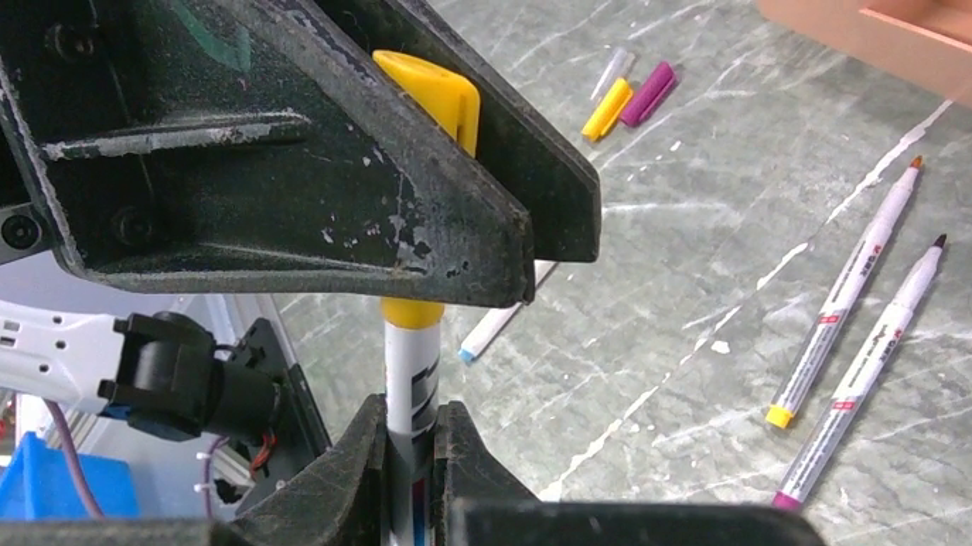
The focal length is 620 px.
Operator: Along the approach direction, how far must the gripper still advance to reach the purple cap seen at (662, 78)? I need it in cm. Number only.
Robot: 28.1
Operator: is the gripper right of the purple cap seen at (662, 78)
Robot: No
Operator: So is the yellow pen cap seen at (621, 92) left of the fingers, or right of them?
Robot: right
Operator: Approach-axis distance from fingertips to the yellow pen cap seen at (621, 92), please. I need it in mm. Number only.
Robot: 289
